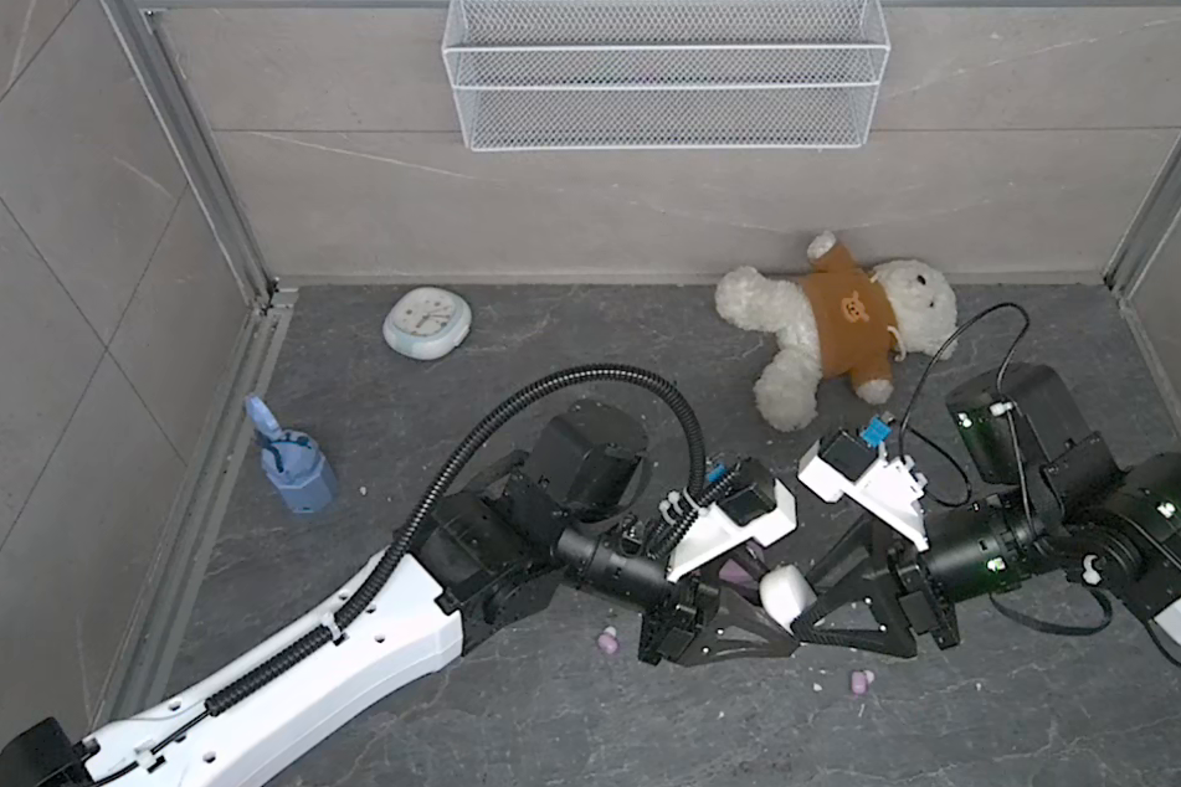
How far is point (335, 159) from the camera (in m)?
1.102
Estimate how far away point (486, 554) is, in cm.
52.7
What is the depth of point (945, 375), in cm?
113.6
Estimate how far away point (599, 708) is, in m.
0.871
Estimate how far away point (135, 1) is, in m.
0.932
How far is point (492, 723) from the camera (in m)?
0.864
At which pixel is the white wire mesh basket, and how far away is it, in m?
(523, 65), 0.915 m
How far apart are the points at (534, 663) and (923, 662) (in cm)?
38.7
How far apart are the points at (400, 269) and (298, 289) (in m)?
0.144
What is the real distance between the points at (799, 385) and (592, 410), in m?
0.511
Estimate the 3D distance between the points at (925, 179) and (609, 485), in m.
0.747
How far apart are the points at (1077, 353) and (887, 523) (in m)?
0.726
